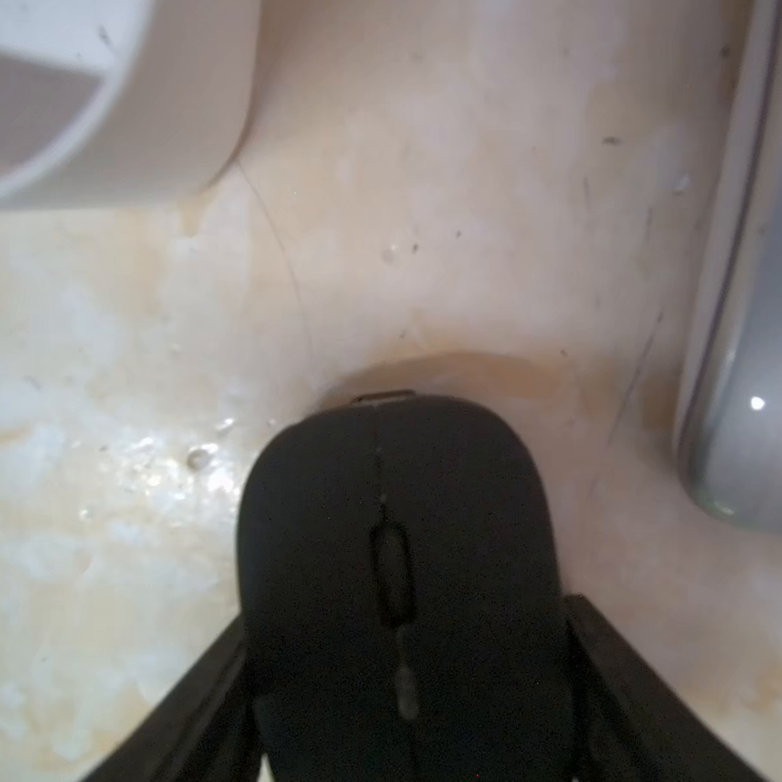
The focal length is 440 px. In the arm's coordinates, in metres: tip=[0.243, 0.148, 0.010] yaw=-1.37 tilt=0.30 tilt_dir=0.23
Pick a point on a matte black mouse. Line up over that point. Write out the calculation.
Matte black mouse: at (399, 563)
Spot straight below the gripper: (409, 636)
Offset right in the image ≈ -0.002 m
Offset up in the image ≈ 0.026 m
Image right, in the arm's axes = (cos(yaw), sin(yaw)) = (cos(-1.37), sin(-1.37)) = (0.199, -0.980)
Image up, in the arm's axes = (-sin(yaw), cos(yaw)) = (0.980, 0.199)
Move = offset right × image right + offset up × image up = -0.002 × (0.199, -0.980) + 0.026 × (0.980, 0.199) = (0.025, 0.007) m
New position = tip + move = (0.243, 0.148) + (0.025, 0.007) = (0.268, 0.155) m
Length of the move = √(0.025² + 0.007²) = 0.026 m
Lined up already (within 0.02 m)? 0.026 ≥ 0.02, so no
